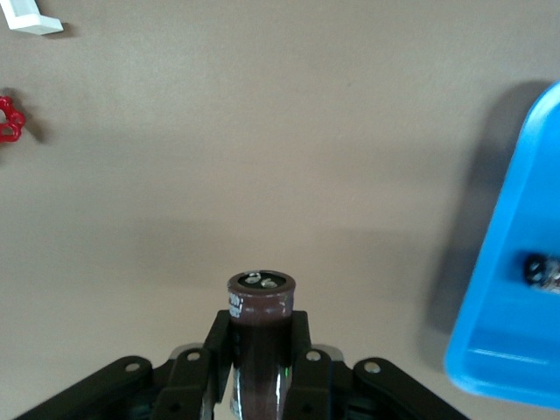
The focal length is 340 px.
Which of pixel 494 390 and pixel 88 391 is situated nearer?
pixel 88 391

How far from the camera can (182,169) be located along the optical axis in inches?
11.40

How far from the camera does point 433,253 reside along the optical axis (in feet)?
0.964

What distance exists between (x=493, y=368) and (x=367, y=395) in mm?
269

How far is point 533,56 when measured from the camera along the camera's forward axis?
245 mm

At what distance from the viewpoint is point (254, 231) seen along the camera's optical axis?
30.1 centimetres

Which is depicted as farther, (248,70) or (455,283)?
(455,283)

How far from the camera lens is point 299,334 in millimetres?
137

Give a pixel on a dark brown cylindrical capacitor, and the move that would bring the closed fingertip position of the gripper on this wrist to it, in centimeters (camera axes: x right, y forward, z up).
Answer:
[261,302], offset (0.2, -2.7, 2.6)

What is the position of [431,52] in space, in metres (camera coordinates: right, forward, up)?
(0.110, 0.249, 0.120)

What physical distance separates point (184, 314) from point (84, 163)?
0.547 feet

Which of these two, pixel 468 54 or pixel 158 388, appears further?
pixel 468 54

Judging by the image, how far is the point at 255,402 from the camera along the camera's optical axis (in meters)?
0.143

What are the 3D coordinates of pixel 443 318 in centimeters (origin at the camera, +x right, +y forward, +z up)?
(14.8, 31.1, -9.7)

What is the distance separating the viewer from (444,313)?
309 mm

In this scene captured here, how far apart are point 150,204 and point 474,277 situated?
0.276 metres

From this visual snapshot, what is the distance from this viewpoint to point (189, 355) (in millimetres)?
118

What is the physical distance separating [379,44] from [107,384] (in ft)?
0.862
